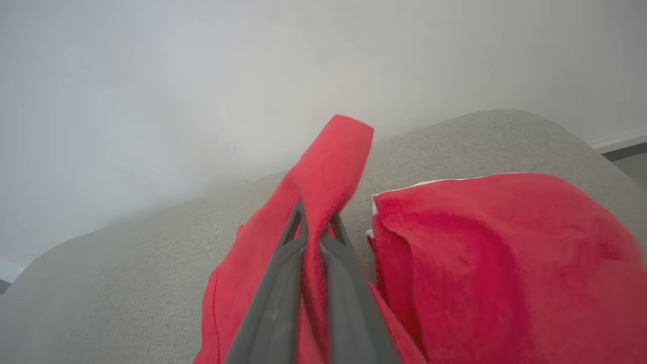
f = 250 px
So how far away from us is the surface at (x=339, y=102) in this picture?
Options: 0.414 m | 0.201 m | 0.098 m
Answer:
0.414 m
I need to know which is nearer the camera, the surface at (x=368, y=92) or the surface at (x=371, y=17).
Options: the surface at (x=371, y=17) | the surface at (x=368, y=92)
Answer:
the surface at (x=371, y=17)
What distance is the surface at (x=470, y=68) from the camera at?
Options: 0.203 m | 1.209 m | 0.368 m | 0.667 m
Answer:
0.368 m
distance camera the surface at (x=255, y=16)
Options: 0.232 m | 0.341 m
Answer:
0.341 m
If I drew a straight line from the surface at (x=292, y=53) to the surface at (x=339, y=102), how long would it be?
Options: 0.054 m | 0.102 m
Answer:
0.102 m
the depth at the surface at (x=292, y=53)?
Options: 0.233 m | 0.369 m
Answer:
0.369 m
